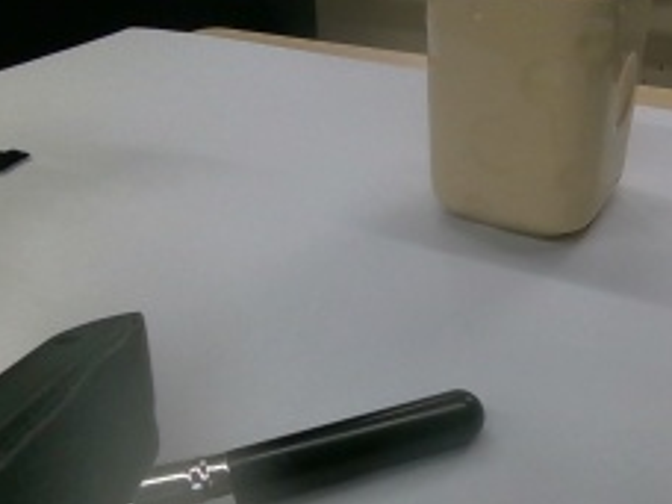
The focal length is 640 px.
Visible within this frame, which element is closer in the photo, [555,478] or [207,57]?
[555,478]

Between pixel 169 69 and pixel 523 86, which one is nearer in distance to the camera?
pixel 523 86

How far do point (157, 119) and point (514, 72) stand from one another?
29.4 cm

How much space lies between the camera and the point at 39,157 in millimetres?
434

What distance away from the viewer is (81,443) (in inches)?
2.87

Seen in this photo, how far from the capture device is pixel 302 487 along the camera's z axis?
0.185 meters

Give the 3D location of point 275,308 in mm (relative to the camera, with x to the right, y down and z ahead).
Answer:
(-24, 24, 272)

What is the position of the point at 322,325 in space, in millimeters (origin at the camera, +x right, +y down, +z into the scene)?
(-5, 30, 258)

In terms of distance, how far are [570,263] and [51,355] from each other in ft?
0.780

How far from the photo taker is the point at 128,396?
0.083 m

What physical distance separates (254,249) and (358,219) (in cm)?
5.3

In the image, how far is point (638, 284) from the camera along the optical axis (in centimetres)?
25.5

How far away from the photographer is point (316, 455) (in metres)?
0.186

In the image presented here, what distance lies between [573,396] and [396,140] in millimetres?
231

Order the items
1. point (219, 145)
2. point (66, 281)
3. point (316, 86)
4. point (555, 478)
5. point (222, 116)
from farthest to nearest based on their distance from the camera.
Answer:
point (316, 86) → point (222, 116) → point (219, 145) → point (66, 281) → point (555, 478)

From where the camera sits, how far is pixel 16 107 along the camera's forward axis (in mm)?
527

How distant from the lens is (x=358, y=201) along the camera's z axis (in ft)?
1.120

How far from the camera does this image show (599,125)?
258mm

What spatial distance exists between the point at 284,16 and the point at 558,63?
50.31 inches

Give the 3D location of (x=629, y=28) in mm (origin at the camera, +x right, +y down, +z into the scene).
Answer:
(119, -91, 253)

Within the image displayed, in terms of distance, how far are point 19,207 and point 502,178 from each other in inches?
10.41

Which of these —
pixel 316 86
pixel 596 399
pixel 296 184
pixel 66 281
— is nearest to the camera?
pixel 596 399
